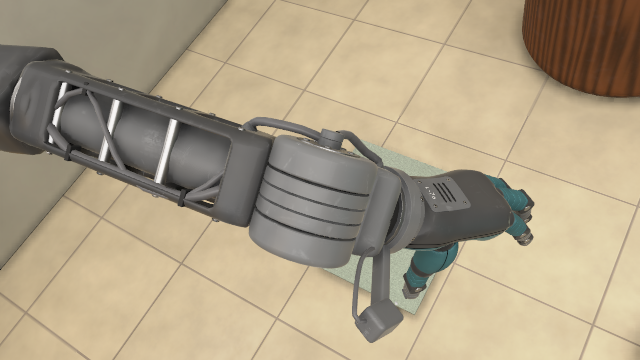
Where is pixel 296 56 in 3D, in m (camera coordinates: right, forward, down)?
(-0.086, 1.985, -0.452)

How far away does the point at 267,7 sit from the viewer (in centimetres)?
215.4

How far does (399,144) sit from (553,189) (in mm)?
465

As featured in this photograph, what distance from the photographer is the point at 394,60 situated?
6.167ft

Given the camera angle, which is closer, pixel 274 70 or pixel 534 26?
pixel 534 26

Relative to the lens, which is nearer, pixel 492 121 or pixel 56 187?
pixel 492 121

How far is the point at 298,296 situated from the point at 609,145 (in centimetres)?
98.7

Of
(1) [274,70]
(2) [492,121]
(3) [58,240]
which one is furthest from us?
(1) [274,70]

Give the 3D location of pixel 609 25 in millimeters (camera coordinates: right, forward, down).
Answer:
(750, 1404, -400)

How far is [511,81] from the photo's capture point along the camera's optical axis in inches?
68.32

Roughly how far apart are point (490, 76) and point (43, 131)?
1591mm

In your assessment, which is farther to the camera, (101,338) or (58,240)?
(58,240)

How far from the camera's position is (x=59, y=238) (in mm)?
1785

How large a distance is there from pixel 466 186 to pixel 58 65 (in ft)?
1.083

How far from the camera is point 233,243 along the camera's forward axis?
164.2 cm

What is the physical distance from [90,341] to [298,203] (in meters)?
1.483

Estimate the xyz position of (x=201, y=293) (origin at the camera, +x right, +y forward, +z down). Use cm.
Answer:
(-34.5, 157.9, 33.1)

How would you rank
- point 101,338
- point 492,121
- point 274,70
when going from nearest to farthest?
point 101,338 < point 492,121 < point 274,70

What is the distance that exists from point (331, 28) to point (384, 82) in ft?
1.132

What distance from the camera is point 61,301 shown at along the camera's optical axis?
1662mm

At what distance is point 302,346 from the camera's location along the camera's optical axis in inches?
56.73

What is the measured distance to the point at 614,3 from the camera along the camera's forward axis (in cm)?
134.3

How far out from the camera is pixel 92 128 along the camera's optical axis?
0.390 metres
